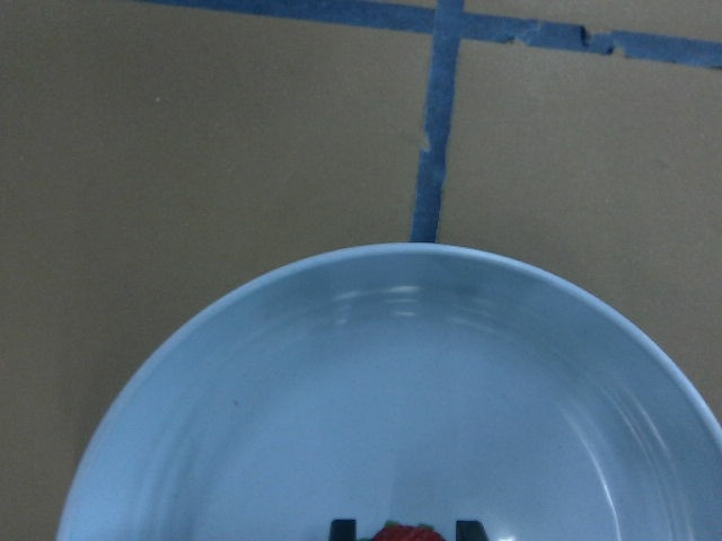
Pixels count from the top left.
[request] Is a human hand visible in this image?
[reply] No, a human hand is not visible in this image.
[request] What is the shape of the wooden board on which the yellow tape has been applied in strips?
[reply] The tape strips in the photo are blue rather than yellow, and the brownish surface beneath them extends beyond the view, so its shape cannot be determined.
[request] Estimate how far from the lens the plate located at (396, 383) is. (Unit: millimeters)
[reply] 170
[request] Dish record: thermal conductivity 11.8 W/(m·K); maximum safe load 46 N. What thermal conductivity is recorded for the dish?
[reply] The recorded thermal conductivity of the dish is 11.8 W/(m·K).
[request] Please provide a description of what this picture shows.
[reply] A round, shallow, pale dish rests on a brownish surface marked with strips of blue tape, while a small red and green object and two dark gripper tips are partly visible at the bottom edge.
